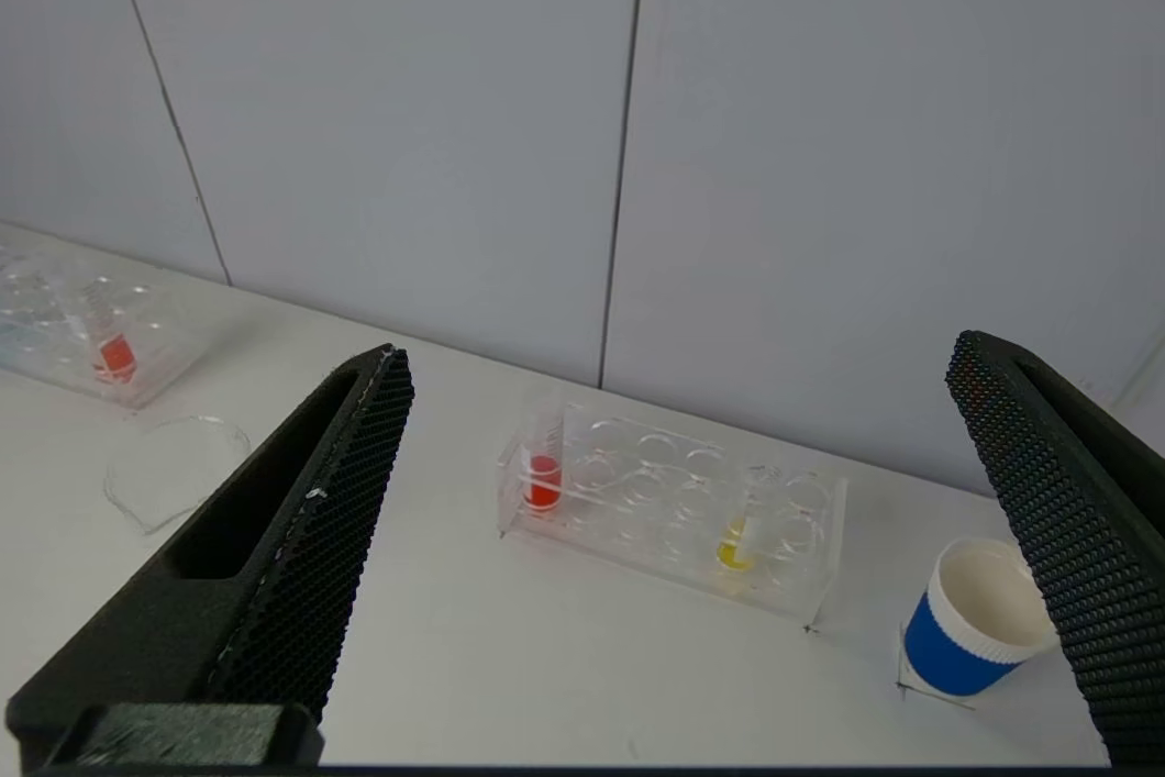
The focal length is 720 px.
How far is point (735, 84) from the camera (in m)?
0.464
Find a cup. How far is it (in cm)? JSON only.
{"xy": [978, 630], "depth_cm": 41.3}
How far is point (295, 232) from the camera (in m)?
0.655
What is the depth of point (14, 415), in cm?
57.1
